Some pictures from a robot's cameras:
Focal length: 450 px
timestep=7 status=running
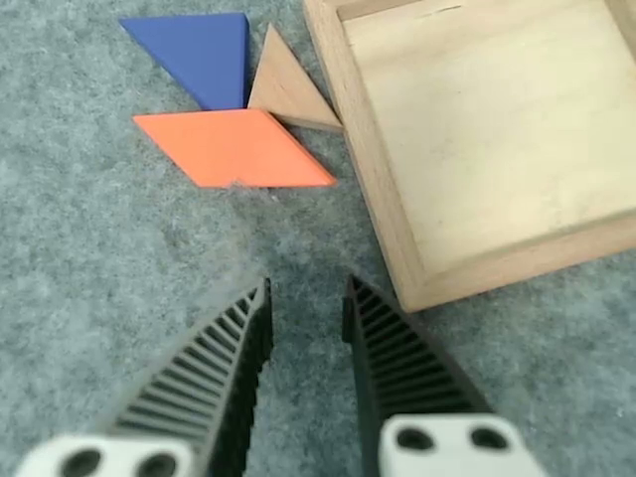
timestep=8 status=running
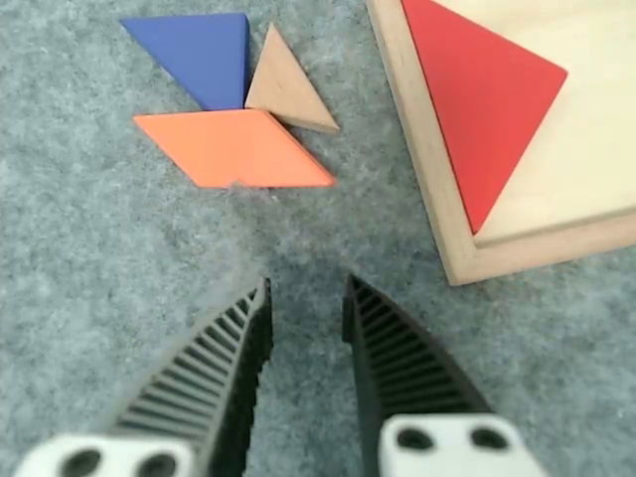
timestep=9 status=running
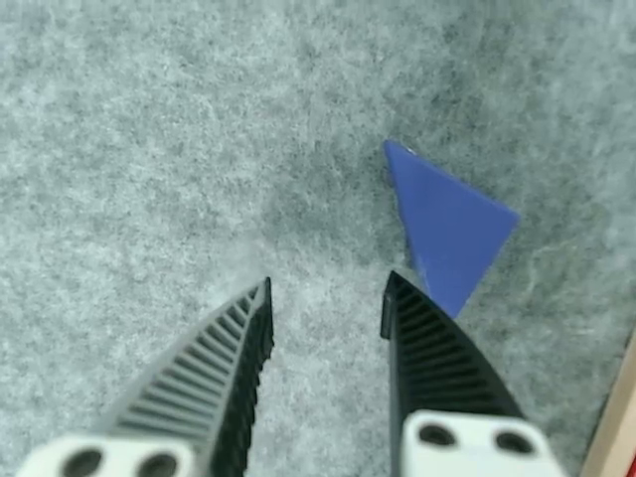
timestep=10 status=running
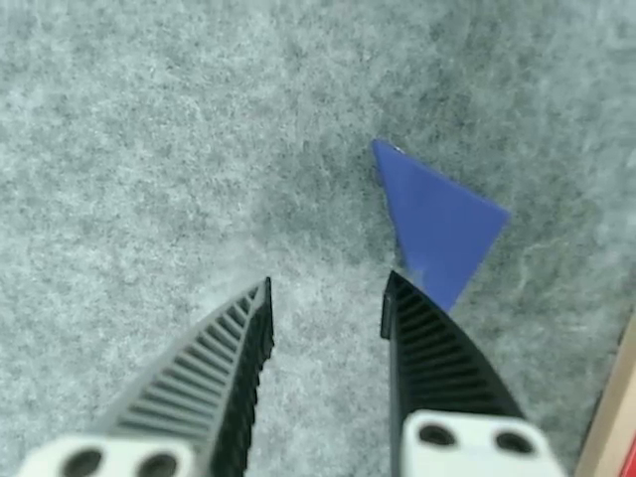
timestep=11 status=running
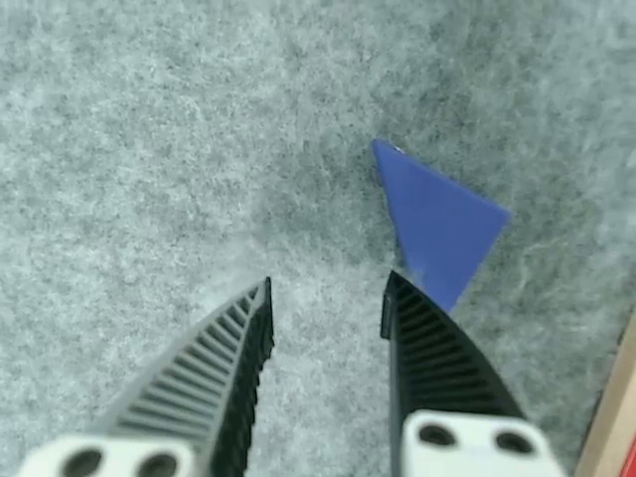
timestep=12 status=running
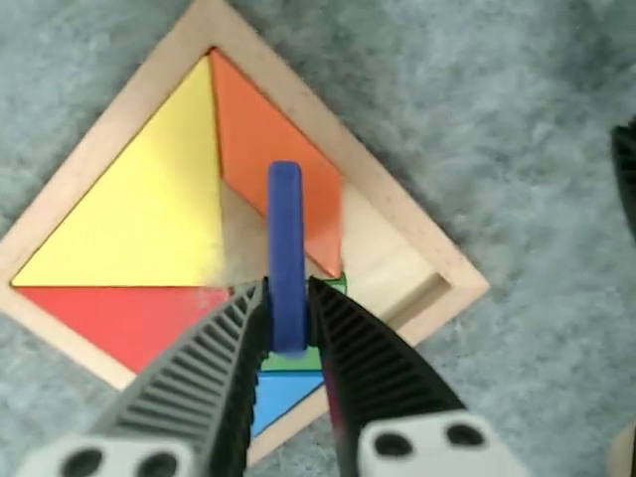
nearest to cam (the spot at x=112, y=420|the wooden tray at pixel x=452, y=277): the spot at x=112, y=420
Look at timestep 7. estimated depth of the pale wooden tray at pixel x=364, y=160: 14.3 centimeters
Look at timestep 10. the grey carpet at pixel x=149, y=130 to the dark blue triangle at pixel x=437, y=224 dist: 8.9 centimeters
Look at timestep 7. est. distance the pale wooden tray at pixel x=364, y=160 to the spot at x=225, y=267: 5.7 centimeters
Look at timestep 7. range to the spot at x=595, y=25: 15.7 centimeters
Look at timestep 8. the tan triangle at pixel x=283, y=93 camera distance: 15.1 centimeters
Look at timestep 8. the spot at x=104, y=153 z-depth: 15.6 centimeters
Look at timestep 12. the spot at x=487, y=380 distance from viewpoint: 16.5 centimeters
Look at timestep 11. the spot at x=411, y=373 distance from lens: 9.2 centimeters
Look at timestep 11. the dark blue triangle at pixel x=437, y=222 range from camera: 13.3 centimeters
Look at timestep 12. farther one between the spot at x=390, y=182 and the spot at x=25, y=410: the spot at x=25, y=410
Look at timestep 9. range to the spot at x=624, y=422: 15.2 centimeters
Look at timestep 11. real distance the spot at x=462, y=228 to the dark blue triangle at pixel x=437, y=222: 0.8 centimeters
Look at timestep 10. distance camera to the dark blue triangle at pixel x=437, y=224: 13.3 centimeters
